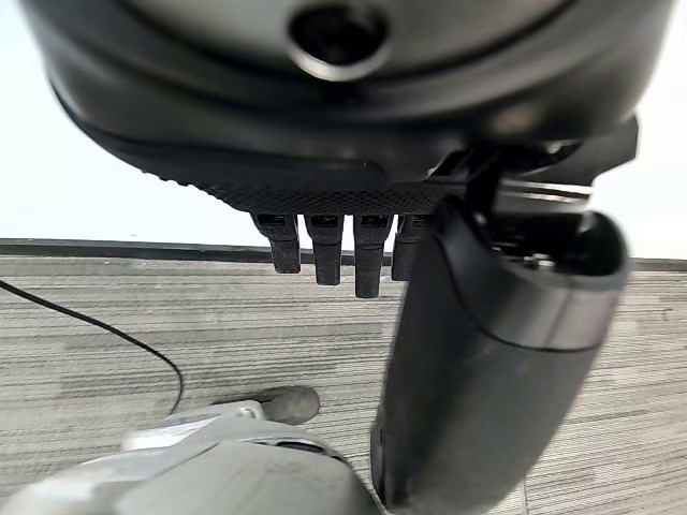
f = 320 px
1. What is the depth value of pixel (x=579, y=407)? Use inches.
Approx. 27.0in
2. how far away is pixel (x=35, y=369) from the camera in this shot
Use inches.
Approx. 20.7in
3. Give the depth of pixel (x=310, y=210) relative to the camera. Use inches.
Approx. 3.4in
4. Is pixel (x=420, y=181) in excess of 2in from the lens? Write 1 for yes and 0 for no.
1
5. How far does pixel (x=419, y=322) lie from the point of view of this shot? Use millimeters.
Approx. 65mm
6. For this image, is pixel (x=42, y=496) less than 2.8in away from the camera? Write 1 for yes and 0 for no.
0
